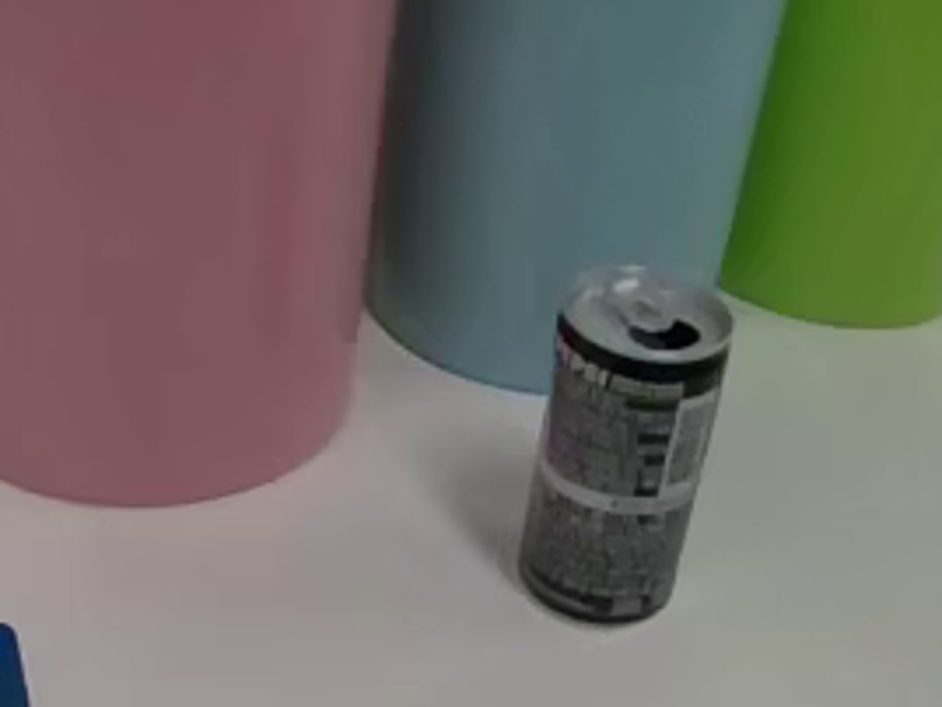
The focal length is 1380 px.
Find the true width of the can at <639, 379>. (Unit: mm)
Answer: 48 millimeters.
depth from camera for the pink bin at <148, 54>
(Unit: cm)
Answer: 38 centimeters.
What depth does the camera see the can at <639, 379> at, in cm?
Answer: 39 centimeters.
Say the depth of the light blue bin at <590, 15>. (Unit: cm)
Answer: 48 centimeters.
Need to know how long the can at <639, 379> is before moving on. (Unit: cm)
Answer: 11 centimeters.
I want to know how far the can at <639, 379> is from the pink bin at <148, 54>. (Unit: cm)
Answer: 17 centimeters.
